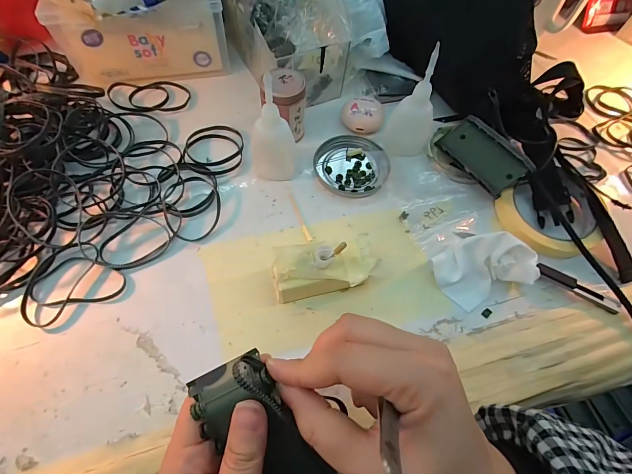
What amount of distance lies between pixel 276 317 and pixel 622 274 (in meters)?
0.326

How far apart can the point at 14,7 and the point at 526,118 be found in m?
0.614

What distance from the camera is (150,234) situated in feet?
1.006

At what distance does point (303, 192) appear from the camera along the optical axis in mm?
337

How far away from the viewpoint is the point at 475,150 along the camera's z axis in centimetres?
33.9

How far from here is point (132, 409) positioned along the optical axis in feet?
0.776

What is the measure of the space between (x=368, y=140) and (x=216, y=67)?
8.45 inches

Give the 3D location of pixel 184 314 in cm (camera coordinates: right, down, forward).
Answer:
(-10.8, 6.4, 27.2)

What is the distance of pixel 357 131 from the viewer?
1.218 ft

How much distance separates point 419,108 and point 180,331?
295 millimetres

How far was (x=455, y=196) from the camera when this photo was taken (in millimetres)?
328

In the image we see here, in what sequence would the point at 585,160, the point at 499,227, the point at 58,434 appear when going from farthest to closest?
the point at 585,160 > the point at 499,227 > the point at 58,434

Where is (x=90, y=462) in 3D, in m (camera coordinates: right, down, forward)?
(-0.150, 0.150, 0.219)

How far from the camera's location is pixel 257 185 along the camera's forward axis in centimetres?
33.9

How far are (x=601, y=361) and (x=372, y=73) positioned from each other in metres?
0.382

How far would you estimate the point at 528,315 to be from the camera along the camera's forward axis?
28.3 cm

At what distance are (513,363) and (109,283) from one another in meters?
0.339

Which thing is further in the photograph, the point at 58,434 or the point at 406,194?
the point at 406,194

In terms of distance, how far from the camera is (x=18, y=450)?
0.223 meters

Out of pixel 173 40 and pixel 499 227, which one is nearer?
pixel 499 227

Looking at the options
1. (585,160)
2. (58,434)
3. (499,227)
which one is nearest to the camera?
(58,434)

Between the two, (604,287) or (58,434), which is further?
(604,287)

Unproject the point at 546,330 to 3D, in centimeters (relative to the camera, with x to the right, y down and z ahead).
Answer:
(19.2, 7.8, 27.4)
